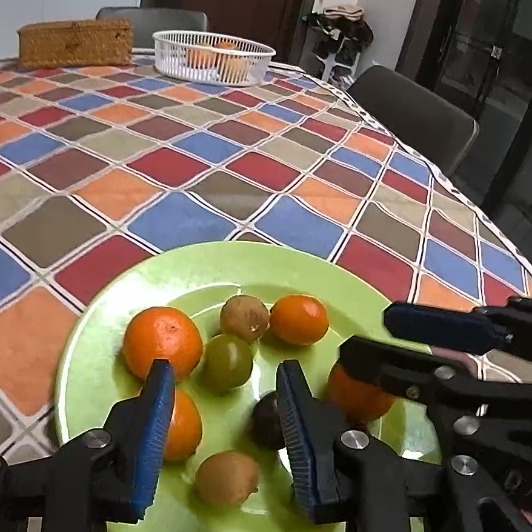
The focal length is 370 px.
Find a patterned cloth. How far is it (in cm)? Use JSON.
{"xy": [76, 154], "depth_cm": 36.3}
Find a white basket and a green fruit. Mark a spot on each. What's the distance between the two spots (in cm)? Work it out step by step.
White basket: at (191, 56), depth ~ 61.2 cm
Green fruit: at (228, 368), depth ~ 18.0 cm
Difference across the image ~ 46.1 cm
Depth difference = 61.2 - 18.0 = 43.2 cm
Distance = sqrt(difference across the image**2 + depth difference**2) = sqrt(46.1**2 + 43.2**2) = 63.2 cm
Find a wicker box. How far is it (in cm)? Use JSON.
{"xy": [86, 42], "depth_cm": 63.0}
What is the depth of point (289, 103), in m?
0.63
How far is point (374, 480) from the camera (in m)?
0.06
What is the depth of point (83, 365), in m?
0.17
